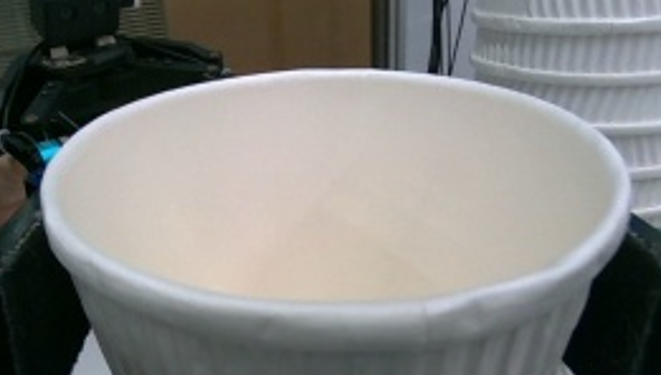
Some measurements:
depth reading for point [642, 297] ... 7.7 centimeters
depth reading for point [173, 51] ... 30.5 centimeters
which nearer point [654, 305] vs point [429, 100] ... point [654, 305]
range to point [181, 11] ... 185.6 centimeters
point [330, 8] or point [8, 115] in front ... point [8, 115]
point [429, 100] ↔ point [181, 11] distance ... 192.7 centimeters
